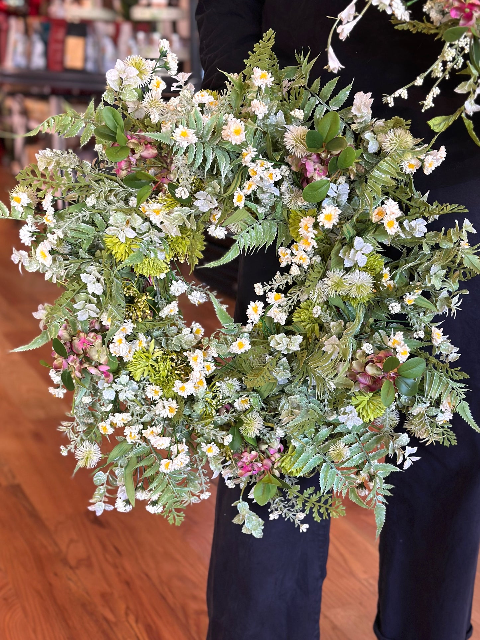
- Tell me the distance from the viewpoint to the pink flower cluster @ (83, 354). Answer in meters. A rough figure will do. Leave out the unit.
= 1.38
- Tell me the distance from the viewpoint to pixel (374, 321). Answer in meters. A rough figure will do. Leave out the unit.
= 1.36
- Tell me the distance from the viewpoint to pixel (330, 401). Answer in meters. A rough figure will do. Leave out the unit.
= 1.36
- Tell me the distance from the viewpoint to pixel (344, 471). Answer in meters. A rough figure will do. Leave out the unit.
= 1.37
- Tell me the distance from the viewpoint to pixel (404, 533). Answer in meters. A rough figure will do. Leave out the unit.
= 1.48
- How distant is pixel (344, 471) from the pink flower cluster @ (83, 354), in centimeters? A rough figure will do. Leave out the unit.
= 39
